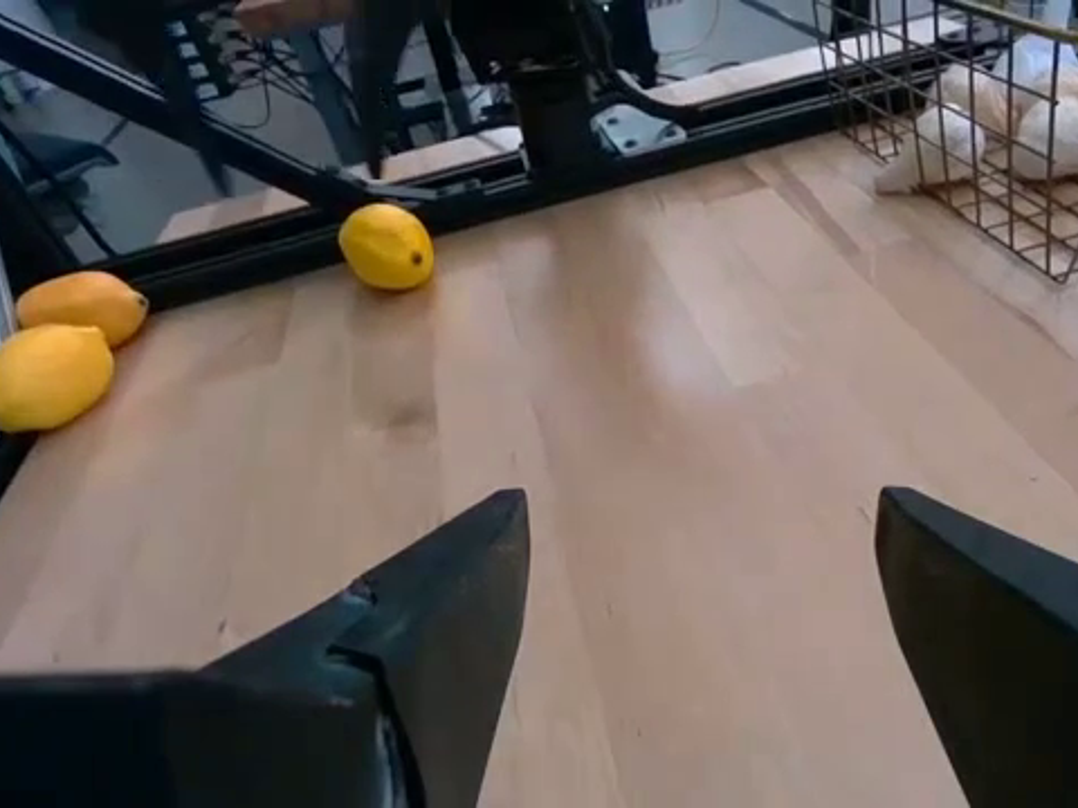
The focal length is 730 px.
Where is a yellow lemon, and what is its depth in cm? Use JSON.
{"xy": [43, 373], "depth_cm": 39.5}
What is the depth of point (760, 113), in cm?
53.9
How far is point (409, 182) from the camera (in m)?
0.550
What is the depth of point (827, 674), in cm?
22.9
